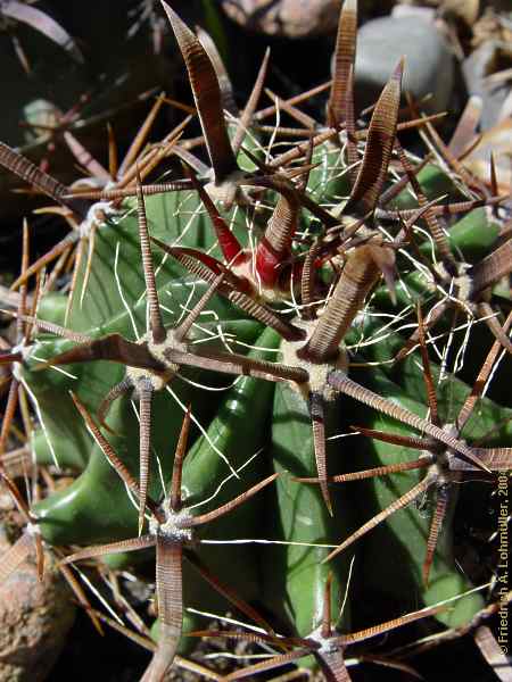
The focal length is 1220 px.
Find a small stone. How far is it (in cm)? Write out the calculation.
Pixel: (416, 60)
Edges: (357, 46), (453, 76)
Apparent size = √((453 - 357)² + (76 - 46)²) = 101 px
Physical size ≈ 3.2 cm
Depth = focal length × physical size / apparent size = 1220 × 3.2 / 101 = 38.7 cm
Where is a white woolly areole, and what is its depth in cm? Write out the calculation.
Pixel: (313, 367)
Edges: (294, 321), (332, 399)
Apparent size = √((332 - 294)² + (399 - 321)²) = 87 px
Physical size ≈ 1.7 cm
Depth = focal length × physical size / apparent size = 1220 × 1.7 / 87 = 23.8 cm
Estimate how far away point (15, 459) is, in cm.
32.0
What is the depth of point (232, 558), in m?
0.265
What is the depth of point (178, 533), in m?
0.238
